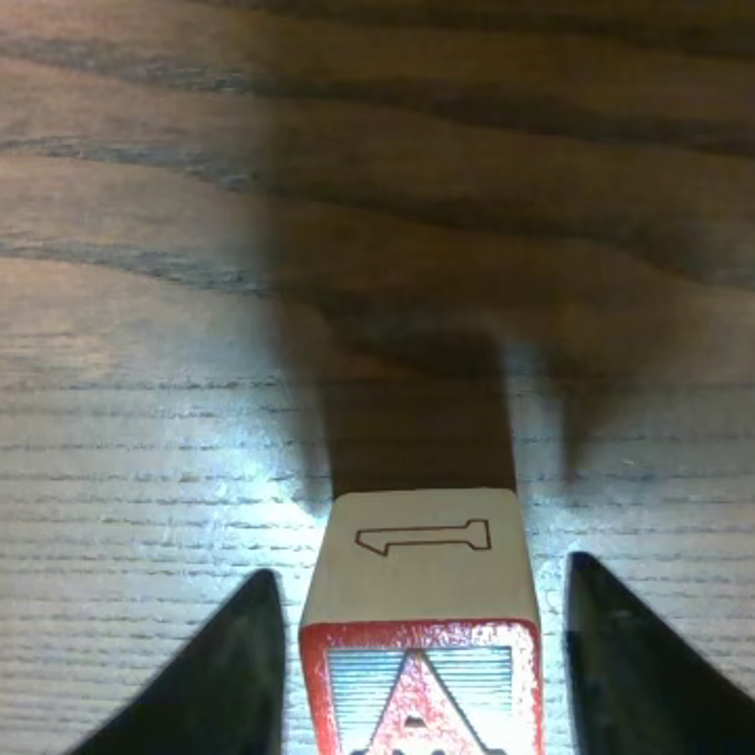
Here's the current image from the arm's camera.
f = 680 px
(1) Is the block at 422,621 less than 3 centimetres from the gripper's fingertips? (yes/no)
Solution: Yes.
